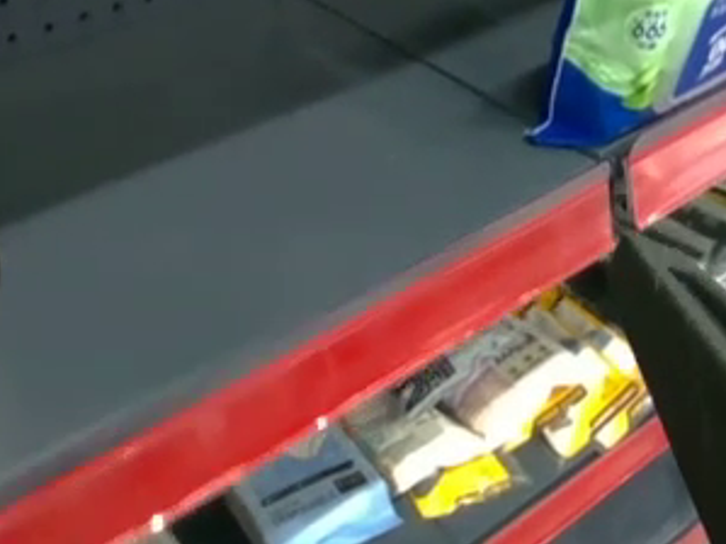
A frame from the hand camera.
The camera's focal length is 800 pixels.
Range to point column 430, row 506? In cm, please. 74.2 cm
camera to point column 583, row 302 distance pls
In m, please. 0.892 m
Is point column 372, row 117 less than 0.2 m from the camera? no
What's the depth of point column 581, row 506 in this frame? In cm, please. 79.9 cm
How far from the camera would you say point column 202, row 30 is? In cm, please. 54.2 cm
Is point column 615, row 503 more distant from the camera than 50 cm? yes
